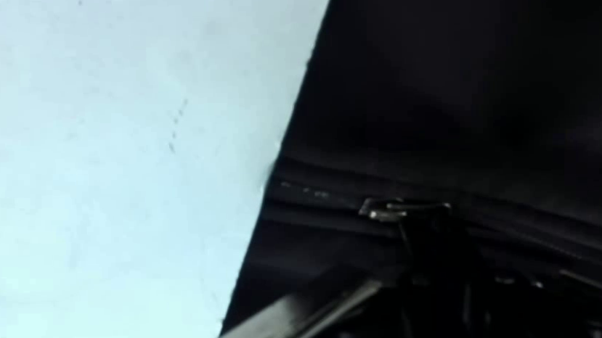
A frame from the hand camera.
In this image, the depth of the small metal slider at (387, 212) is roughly 0.161 meters.
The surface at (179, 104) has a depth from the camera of 0.141 meters.
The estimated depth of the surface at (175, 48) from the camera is 0.136 meters.
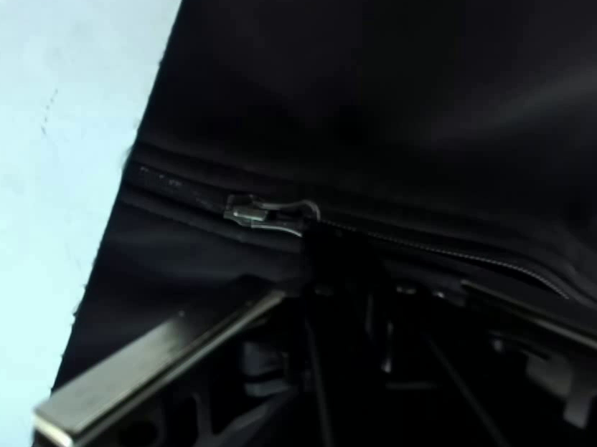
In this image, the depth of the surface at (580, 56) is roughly 0.172 meters.
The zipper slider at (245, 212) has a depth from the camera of 0.182 meters.
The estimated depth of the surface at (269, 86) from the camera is 0.165 meters.
